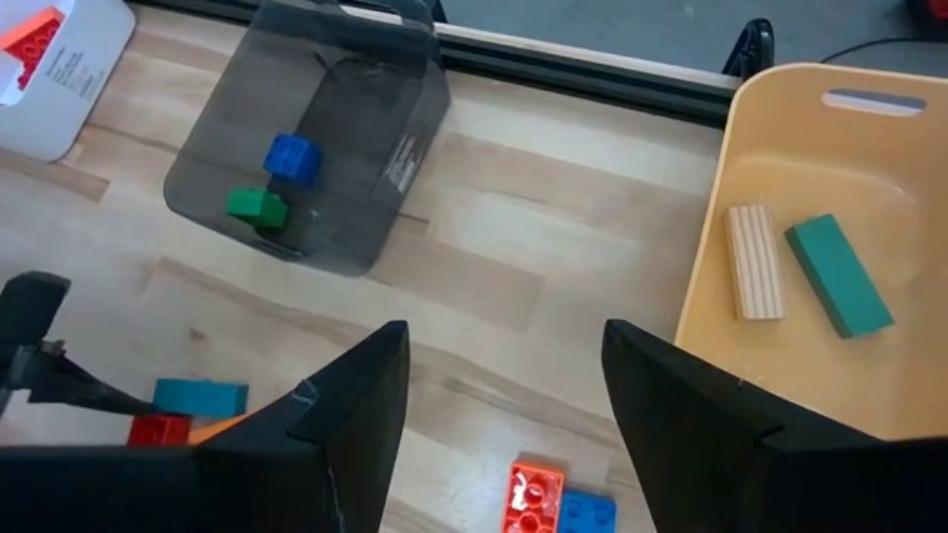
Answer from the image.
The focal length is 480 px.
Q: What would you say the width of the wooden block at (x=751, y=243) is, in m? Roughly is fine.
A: About 0.03 metres
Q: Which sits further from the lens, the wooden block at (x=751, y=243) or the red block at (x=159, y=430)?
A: The red block
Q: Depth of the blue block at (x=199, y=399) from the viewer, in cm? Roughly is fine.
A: About 36 centimetres
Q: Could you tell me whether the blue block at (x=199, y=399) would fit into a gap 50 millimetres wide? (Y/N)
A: Y
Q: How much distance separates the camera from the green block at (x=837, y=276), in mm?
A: About 284 millimetres
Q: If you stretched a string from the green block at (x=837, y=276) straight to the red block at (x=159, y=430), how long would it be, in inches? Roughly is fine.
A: About 18 inches
